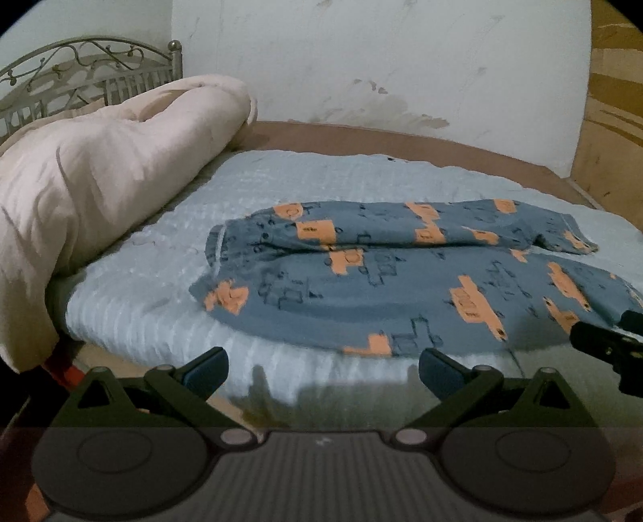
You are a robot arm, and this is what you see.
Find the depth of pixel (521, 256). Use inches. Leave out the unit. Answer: 13.5
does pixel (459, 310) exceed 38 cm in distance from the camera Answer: Nope.
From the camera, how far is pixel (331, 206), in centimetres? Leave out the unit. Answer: 42.5
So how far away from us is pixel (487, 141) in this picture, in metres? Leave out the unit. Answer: 1.202
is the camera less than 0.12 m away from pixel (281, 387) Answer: Nope.
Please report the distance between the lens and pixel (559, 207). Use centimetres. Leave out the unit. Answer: 51.8
